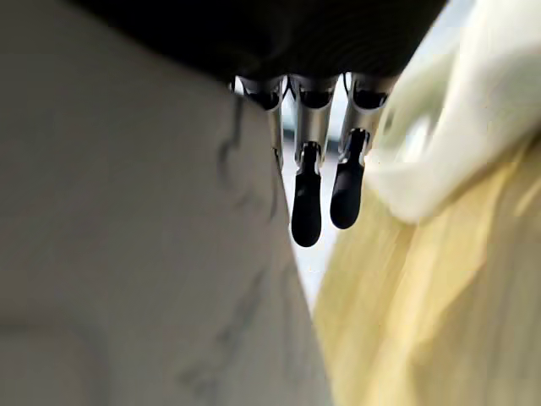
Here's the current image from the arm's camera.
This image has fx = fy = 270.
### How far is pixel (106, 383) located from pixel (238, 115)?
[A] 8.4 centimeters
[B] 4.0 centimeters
A

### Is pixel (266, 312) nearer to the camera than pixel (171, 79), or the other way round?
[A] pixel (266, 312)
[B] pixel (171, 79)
B

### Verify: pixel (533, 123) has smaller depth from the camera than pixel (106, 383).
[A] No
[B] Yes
A

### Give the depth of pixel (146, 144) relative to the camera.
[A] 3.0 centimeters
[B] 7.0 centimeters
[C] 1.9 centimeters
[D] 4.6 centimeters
B

